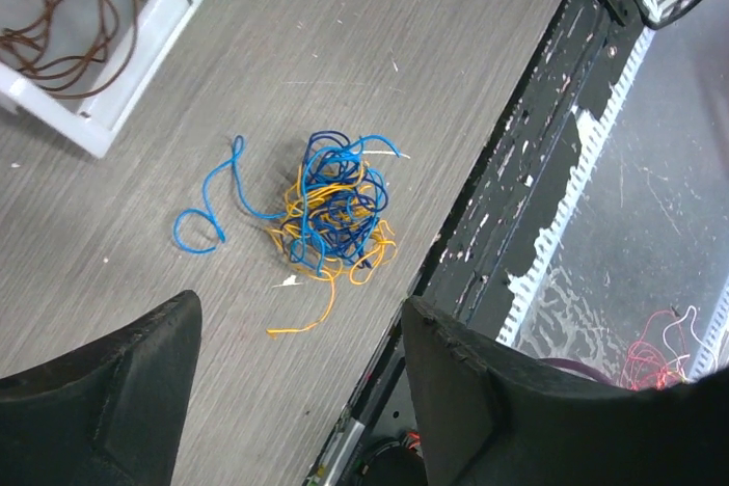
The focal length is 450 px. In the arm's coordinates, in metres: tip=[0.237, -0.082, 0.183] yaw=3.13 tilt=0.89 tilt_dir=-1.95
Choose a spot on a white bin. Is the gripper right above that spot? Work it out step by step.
White bin: at (88, 119)
Going straight down, the gripper lands at: (200, 260)
Error right in the picture ≈ -0.065 m
Error up in the picture ≈ 0.079 m
Picture right, in the arm's axes = (cos(yaw), sin(yaw)) = (cos(3.13), sin(3.13)) = (-1.000, 0.012)
Picture up, in the arm's axes = (-sin(yaw), cos(yaw)) = (-0.012, -1.000)
Move = error right × picture right + error up × picture up = -0.065 × (-1.000, 0.012) + 0.079 × (-0.012, -1.000) = (0.064, -0.080) m
Target = tip + move = (0.237, -0.082) + (0.064, -0.080) = (0.301, -0.162) m
Length of the move = √(0.064² + (-0.080)²) = 0.102 m
Lined up (within 0.02 m)? 0.102 ≥ 0.02, so no
